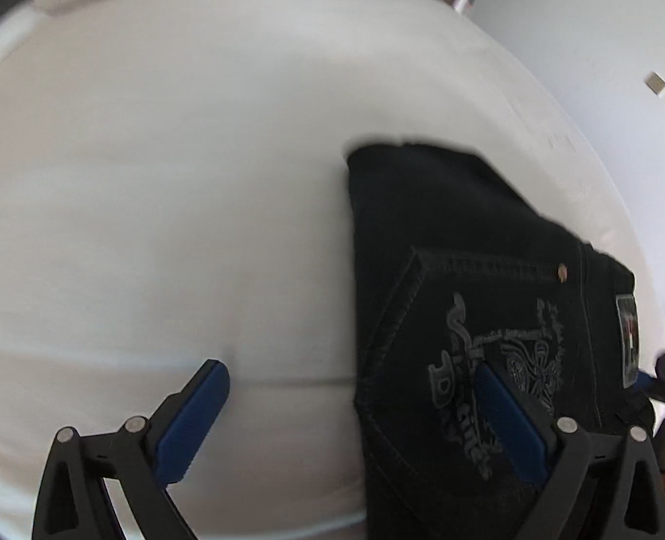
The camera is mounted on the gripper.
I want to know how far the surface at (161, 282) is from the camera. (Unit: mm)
~130 mm

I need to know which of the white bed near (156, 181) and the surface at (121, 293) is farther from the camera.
The white bed near (156, 181)

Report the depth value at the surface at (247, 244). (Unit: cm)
~15.2 cm

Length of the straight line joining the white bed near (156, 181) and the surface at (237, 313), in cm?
~9.7 cm

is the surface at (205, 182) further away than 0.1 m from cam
Yes

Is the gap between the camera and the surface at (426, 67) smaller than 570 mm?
Yes

